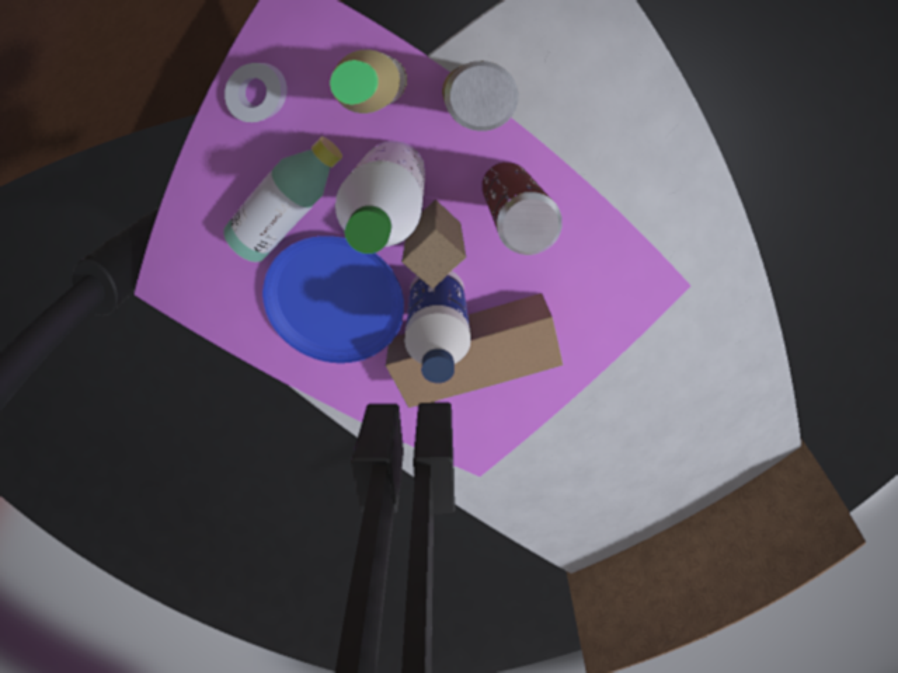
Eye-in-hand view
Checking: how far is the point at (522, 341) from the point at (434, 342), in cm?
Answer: 13.1 centimeters
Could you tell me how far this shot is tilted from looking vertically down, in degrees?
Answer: 34 degrees
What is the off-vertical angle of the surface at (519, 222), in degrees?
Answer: 90 degrees
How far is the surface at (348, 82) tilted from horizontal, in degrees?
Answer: 0 degrees
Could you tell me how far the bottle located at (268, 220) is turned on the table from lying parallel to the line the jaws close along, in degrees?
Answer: 39 degrees
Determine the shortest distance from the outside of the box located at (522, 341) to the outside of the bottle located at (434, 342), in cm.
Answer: 1.0 centimeters
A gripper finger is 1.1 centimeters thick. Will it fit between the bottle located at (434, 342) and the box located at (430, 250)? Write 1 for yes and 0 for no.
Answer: 1
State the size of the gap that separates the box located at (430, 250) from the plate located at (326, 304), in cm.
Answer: 4.1 centimeters
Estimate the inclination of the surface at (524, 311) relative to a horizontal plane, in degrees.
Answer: 90 degrees
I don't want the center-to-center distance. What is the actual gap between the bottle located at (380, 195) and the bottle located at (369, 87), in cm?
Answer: 3.8 centimeters
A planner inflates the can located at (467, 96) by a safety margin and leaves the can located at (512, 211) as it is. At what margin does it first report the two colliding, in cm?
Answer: 5.5 centimeters
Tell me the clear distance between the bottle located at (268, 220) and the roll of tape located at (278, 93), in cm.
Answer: 4.7 centimeters
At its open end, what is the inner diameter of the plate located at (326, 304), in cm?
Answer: 16.9 centimeters
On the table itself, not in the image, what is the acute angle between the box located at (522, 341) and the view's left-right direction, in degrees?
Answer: 19 degrees
